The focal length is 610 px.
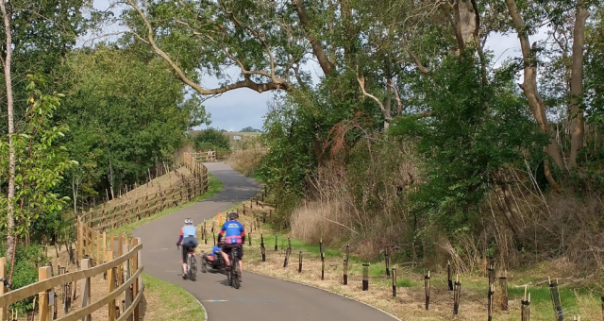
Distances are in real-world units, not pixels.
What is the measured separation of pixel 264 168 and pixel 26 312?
2023cm

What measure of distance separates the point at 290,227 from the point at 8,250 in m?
15.5

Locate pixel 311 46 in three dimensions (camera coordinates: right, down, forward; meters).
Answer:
(0.51, -5.86, 31.34)

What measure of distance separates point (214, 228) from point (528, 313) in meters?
20.6

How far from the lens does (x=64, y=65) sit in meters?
29.4

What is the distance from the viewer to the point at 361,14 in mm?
26188

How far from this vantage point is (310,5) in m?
31.7

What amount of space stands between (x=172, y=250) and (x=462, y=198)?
11641 mm

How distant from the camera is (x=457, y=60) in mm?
17594

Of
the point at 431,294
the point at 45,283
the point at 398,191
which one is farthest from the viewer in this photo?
the point at 398,191

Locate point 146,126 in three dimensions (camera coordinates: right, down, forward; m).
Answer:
(-12.38, -2.67, 48.53)

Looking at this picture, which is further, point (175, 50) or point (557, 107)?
point (175, 50)

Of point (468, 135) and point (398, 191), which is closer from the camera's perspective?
point (468, 135)

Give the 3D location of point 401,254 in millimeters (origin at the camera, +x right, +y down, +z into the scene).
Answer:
(3192, 3011, 19516)

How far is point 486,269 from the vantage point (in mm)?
15641

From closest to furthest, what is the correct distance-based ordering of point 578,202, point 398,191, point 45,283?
1. point 45,283
2. point 578,202
3. point 398,191

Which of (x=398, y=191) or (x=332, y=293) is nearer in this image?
(x=332, y=293)

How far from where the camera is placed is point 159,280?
16016 millimetres

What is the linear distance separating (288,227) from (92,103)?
21.2 m

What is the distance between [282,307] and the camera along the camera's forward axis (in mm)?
12383

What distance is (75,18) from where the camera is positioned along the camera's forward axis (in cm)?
2634

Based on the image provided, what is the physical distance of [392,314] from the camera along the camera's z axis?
38.5 ft

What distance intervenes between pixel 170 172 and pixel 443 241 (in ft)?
133
